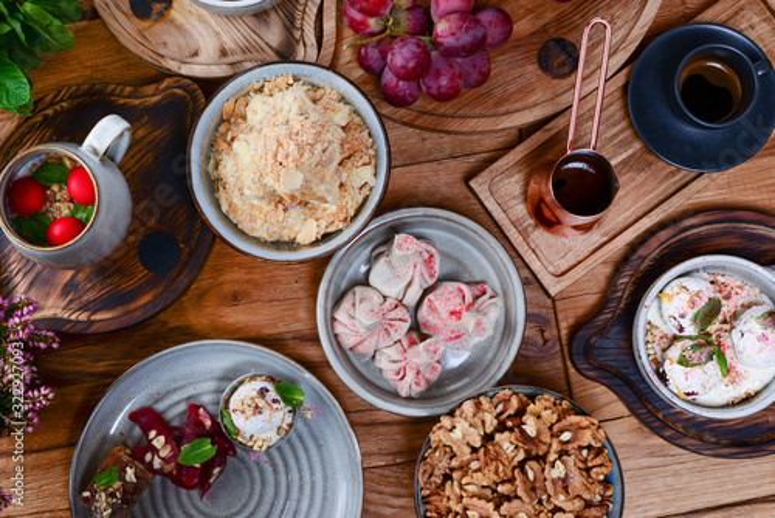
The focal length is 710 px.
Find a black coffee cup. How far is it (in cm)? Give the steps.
Location: (716, 86)
Opposite edges: (678, 104), (766, 62)
Apparent size = sqrt((766 - 678)^2 + (104 - 62)^2) = 98 px
Actual size ≈ 7.9 cm
Distance = focal length * actual size / apparent size = 710 * 7.9 / 98 = 57.2 cm
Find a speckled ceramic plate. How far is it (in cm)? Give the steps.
Location: (453, 265)
Opposite edges: (386, 408), (465, 217)
Apparent size = sqrt((465 - 386)^2 + (408 - 217)^2) = 207 px
Actual size ≈ 17.3 cm
Distance = focal length * actual size / apparent size = 710 * 17.3 / 207 = 59.3 cm
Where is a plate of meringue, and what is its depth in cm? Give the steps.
Location: (420, 310)
Opposite edges: (334, 366), (509, 256)
Apparent size = sqrt((509 - 334)^2 + (366 - 256)^2) = 207 px
Actual size ≈ 17.1 cm
Distance = focal length * actual size / apparent size = 710 * 17.1 / 207 = 58.7 cm
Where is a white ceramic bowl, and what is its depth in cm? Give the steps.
Location: (208, 186)
Opposite edges: (206, 221), (368, 98)
Apparent size = sqrt((368 - 206)^2 + (221 - 98)^2) = 203 px
Actual size ≈ 15.3 cm
Distance = focal length * actual size / apparent size = 710 * 15.3 / 203 = 53.5 cm
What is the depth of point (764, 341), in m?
0.568
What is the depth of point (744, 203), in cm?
61.5
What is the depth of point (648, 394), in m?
0.596
